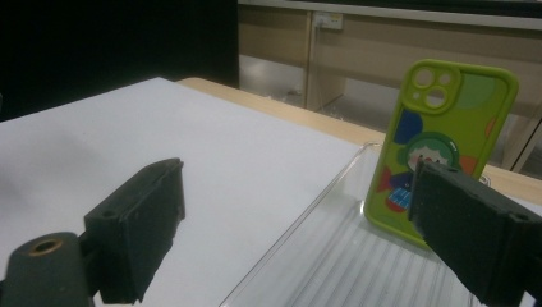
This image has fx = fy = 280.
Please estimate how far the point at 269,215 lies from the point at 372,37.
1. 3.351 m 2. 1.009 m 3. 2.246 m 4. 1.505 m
4
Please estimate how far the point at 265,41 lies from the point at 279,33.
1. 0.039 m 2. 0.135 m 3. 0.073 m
2
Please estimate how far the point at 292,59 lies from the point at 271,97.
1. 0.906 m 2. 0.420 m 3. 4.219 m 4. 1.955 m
2
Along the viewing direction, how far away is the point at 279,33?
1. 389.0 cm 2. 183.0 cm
2
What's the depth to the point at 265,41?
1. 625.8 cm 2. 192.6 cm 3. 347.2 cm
2
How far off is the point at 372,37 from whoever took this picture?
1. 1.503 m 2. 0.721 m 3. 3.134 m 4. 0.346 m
1
